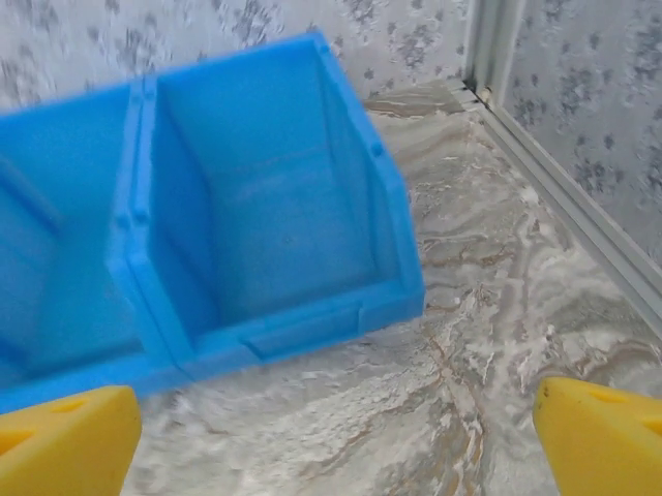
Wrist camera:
Between the surface at <486, 390> and the surface at <519, 57>, what's the distance? Answer in centimetres. Reply in plain English.
Going straight from the surface at <486, 390> to the surface at <519, 57> covers 37 centimetres.
Find the difference in distance from the camera, the surface at <471, 426> versus the surface at <558, 468>. Answer in centimetres. Reply in plain English.
Behind the surface at <558, 468>, at a greater camera distance, sits the surface at <471, 426>, by 16 centimetres.
Along the viewing direction, how far away is the surface at <486, 390>? Answer in centimetres. Reply in plain English.
In camera coordinates, the surface at <486, 390> has a depth of 25 centimetres.
Please report the distance between the lens and the surface at <83, 43>. Answer in centimetres. Reply in plain English.
The surface at <83, 43> has a depth from the camera of 37 centimetres.
Depth ordering question: the surface at <360, 203> in front of the surface at <260, 448> relative to the camera?
no
What depth does the camera see the surface at <519, 57> at? Answer in centimetres. Reply in plain English.
The range from the camera to the surface at <519, 57> is 44 centimetres.
Distance, the surface at <471, 426> to the surface at <260, 448>? Answer in centimetres. Reply in plain English.
The surface at <260, 448> lies at a distance from the surface at <471, 426> of about 13 centimetres.
In the actual world, the surface at <558, 468> is how far from the surface at <83, 43>? Answer in centimetres. Reply in plain English.
A string stretched from the surface at <558, 468> to the surface at <83, 43> would measure 47 centimetres.
